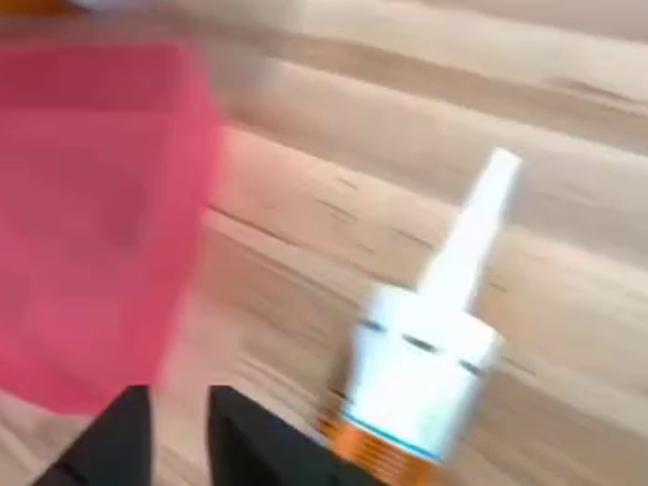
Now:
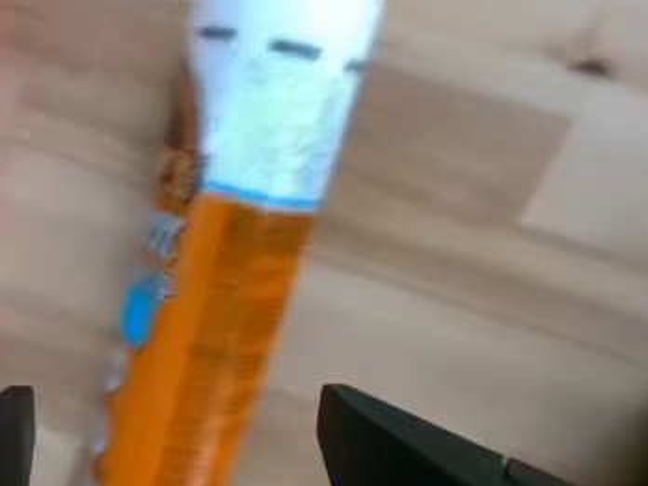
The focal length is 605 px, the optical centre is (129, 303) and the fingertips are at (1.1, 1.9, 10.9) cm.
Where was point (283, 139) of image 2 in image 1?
[408, 401]
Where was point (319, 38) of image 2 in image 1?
[438, 341]
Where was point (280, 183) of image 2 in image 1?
[405, 432]
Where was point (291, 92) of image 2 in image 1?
[415, 370]
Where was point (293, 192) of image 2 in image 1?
[416, 441]
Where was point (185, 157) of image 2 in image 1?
[340, 399]
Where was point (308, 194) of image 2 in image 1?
[427, 446]
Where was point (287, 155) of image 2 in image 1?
[412, 413]
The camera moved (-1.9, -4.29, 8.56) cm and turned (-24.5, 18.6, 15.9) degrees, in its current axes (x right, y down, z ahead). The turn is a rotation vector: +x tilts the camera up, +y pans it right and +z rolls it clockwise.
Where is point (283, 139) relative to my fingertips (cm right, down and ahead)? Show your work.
Same point in image 1: (408, 401)
Lens distortion: small
Corrected for the turn = (408, 401) rotated by (24.5, -18.6, -15.9) degrees = (180, 90)
Disparity in x = 180 - 283 = -103 px
Pixels from centre = 180 - 129 = 51 px
Depth = (focal length * move right - pixels from centre * move ahead) / disparity = (605 * (-1.9) - 51 * 8.56) / (-103) = (-1149.5 - 436.56) / (-103) = -1586.06 / (-103) = 15.4 cm
Right of the camera = (x - centre x) * depth / focal length = (283 - 129) * 15.4 / 605 = 3.9 cm
Down from the camera = (y - centre y) * depth / focal length = (139 - 303) * 15.4 / 605 = -4.2 cm
From the fingertips = (right, down, depth) - fingertips = (3.9, -4.2, 15.4) - (1.1, 1.9, 10.9) = (2.8, -6.1, 4.5) cm
Between the fingers? no
